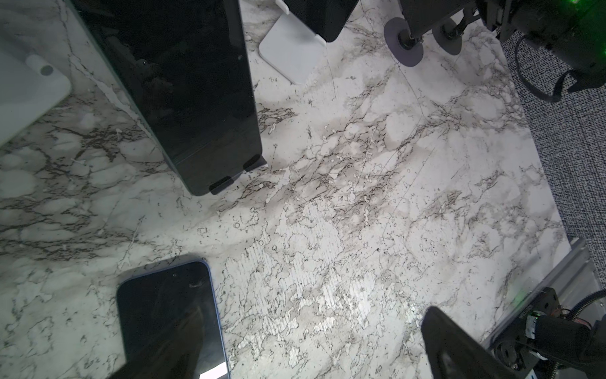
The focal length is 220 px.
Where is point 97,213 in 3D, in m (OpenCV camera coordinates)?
(-0.178, 0.020, 0.200)

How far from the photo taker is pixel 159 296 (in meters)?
0.196

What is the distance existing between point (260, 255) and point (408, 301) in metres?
0.213

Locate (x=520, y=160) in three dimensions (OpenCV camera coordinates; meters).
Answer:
(0.462, -0.058, 0.455)

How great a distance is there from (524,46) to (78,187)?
2.795 ft

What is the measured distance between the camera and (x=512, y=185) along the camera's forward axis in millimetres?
430

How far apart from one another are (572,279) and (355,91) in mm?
606

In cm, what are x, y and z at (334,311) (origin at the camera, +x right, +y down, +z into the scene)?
(3.7, 13.4, 25.8)

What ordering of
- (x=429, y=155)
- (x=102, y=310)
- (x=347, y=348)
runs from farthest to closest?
(x=429, y=155) → (x=347, y=348) → (x=102, y=310)

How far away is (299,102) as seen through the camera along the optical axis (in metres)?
0.289

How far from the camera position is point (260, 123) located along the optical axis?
0.266 m

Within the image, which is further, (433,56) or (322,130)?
(433,56)

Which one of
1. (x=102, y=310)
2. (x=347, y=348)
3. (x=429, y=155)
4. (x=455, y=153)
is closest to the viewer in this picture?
(x=102, y=310)

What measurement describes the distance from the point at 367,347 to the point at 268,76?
333 millimetres

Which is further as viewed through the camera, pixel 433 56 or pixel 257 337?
pixel 433 56

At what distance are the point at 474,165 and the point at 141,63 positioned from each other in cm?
48.4

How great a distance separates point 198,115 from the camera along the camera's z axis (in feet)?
0.478

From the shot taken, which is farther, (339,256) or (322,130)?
(322,130)

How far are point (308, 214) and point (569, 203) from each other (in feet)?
2.209

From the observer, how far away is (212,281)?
211mm

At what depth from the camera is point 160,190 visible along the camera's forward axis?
21.9cm

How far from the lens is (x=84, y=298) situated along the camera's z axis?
188 millimetres

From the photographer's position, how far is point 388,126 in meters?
0.336
